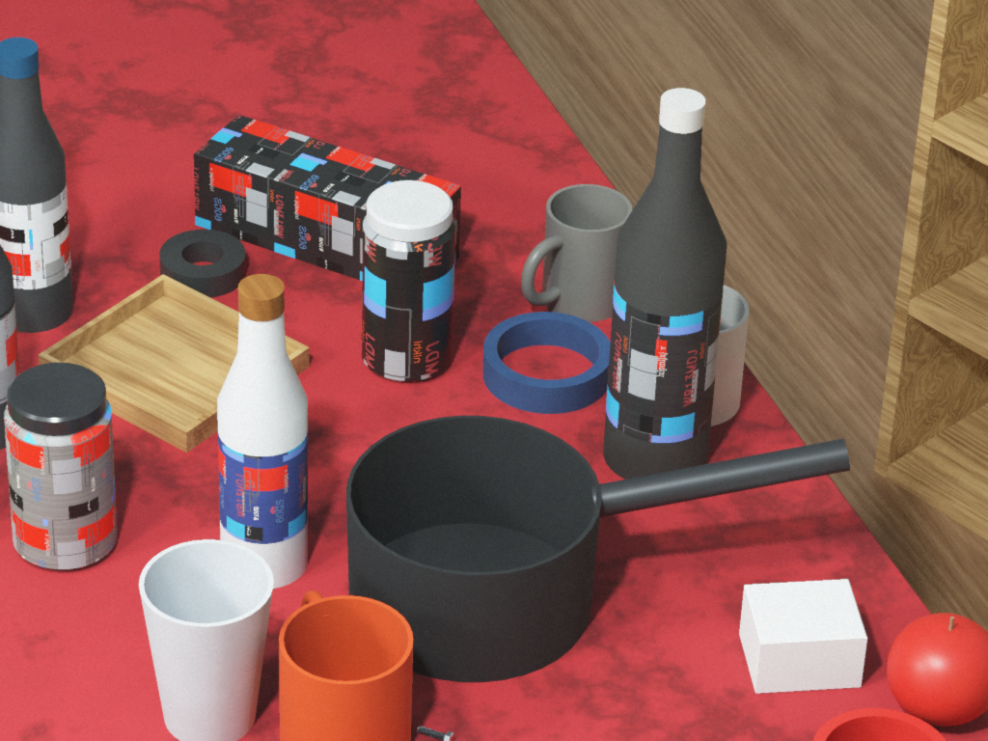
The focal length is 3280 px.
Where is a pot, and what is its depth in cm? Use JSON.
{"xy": [507, 522], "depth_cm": 229.4}
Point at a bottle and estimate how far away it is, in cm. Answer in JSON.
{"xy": [666, 308], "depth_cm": 225.3}
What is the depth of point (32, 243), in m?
2.42
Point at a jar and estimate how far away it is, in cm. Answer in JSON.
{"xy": [408, 281], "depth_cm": 237.5}
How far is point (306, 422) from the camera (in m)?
2.19
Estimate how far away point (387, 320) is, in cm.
240.0
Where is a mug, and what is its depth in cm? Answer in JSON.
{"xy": [578, 252], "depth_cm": 246.9}
